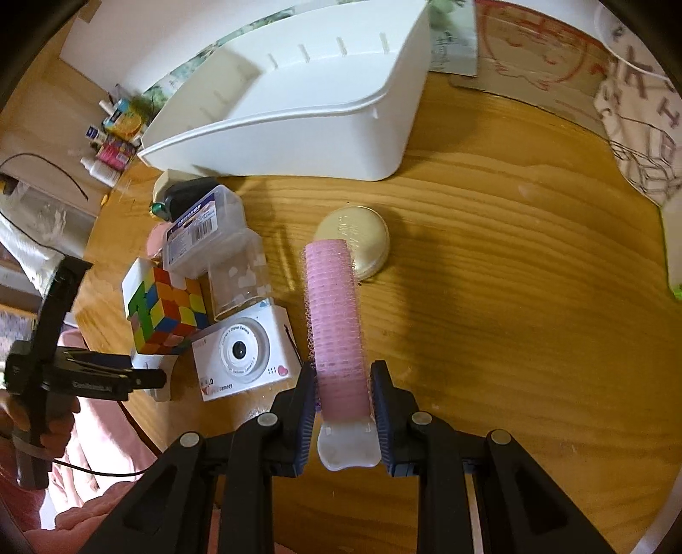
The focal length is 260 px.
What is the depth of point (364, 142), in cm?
13.5
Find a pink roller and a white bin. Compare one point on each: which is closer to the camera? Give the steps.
Pink roller: pixel (346, 441), depth ≈ 9.5 cm
White bin: pixel (318, 93), depth ≈ 23.3 cm
Compare the depths: 9.5 < 23.3
Closer: pink roller
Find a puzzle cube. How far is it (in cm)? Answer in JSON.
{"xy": [166, 308], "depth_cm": 16.7}
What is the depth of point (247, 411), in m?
0.185
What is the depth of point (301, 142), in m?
0.148
